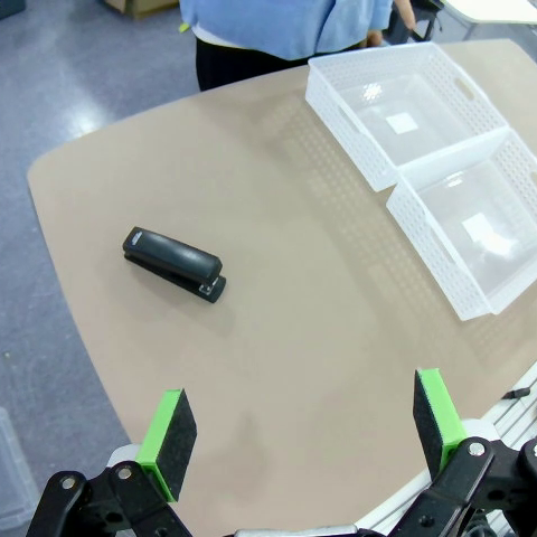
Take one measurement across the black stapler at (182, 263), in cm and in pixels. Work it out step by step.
Real size ~ 12.1 cm
Endpoints: (128, 236), (225, 285)
Size in pixels = sqrt((225 - 128)**2 + (285 - 236)**2) = 109 px
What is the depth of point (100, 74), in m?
1.71
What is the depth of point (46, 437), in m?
1.14
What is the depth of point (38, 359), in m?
1.24
